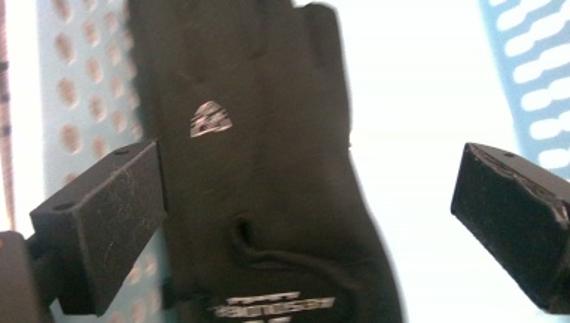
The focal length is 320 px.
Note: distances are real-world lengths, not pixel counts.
point-to-point distance the spot at (511, 11)–the spot at (192, 296):
202 millimetres
sensor-to-spot at (192, 296) distance:
127 millimetres
the spot at (511, 11) camera distance:
162 millimetres
